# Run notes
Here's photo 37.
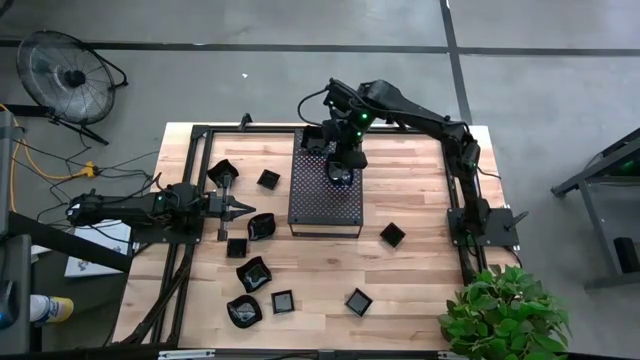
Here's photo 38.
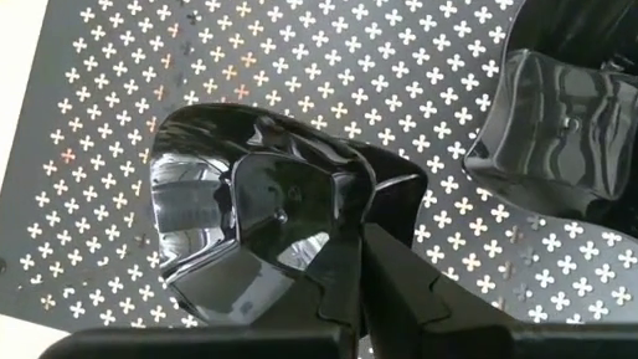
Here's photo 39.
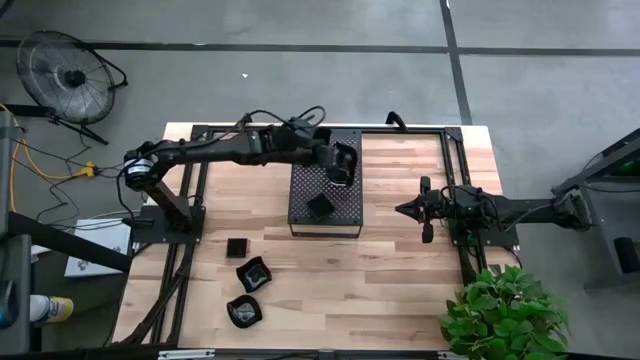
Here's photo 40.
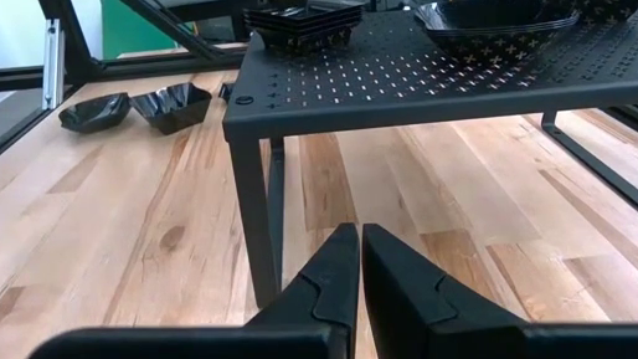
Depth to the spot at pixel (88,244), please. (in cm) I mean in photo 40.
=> 34.1 centimetres
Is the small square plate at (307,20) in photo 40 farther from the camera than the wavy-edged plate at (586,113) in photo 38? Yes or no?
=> yes
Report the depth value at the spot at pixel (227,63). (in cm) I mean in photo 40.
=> 73.4 centimetres
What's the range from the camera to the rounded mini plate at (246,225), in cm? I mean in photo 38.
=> 12.8 centimetres
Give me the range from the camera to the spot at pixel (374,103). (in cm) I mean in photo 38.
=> 18.5 centimetres
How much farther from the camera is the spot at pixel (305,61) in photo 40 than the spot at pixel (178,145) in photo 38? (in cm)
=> 12.8 centimetres
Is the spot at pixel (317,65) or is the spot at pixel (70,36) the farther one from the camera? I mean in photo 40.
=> the spot at pixel (70,36)
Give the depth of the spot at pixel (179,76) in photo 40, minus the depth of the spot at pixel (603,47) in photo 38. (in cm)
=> 54.6 centimetres
